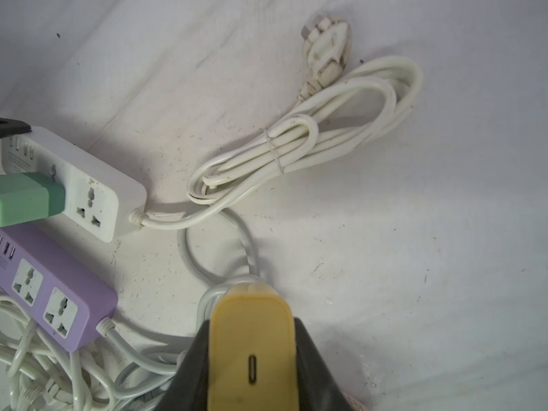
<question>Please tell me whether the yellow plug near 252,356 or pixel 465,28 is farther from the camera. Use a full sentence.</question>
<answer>Between pixel 465,28 and the yellow plug near 252,356, the one that lies farther from the camera is pixel 465,28.</answer>
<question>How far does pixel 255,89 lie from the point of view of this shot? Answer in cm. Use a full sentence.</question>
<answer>Pixel 255,89 has a depth from the camera of 19.9 centimeters.</answer>
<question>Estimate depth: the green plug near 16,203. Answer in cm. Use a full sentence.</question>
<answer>The green plug near 16,203 sits 15.7 centimeters from the camera.</answer>
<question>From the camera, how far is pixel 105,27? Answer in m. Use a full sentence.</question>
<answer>The distance between the lens and pixel 105,27 is 0.227 meters.</answer>
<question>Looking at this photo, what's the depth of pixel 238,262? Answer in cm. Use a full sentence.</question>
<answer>From the viewpoint of this photo, pixel 238,262 is 20.0 centimeters away.</answer>
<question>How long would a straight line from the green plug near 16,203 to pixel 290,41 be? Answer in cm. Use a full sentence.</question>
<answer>From the green plug near 16,203 to pixel 290,41 it is 25.0 centimeters.</answer>
